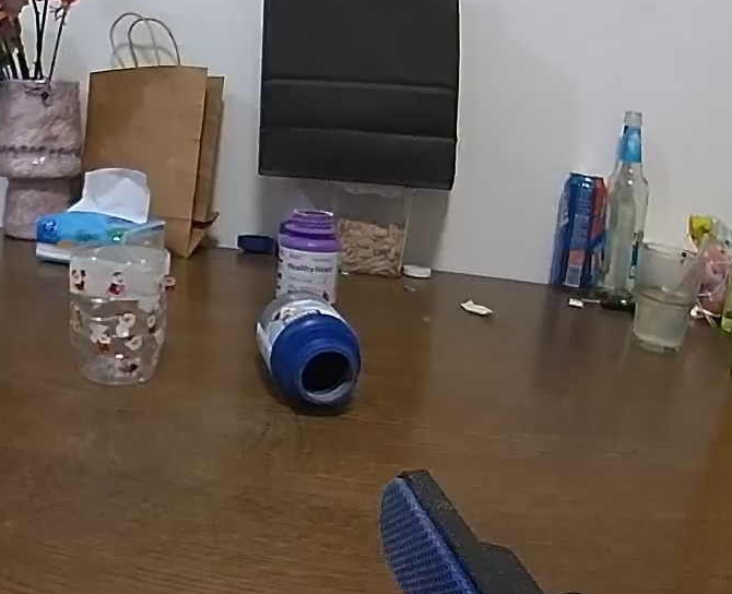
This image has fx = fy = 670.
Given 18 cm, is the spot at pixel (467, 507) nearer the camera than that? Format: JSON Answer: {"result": false}
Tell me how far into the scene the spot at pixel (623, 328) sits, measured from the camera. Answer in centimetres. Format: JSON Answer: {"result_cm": 78.1}
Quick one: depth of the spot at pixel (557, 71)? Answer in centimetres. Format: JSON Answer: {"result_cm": 92.4}
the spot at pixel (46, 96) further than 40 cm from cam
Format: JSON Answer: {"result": true}
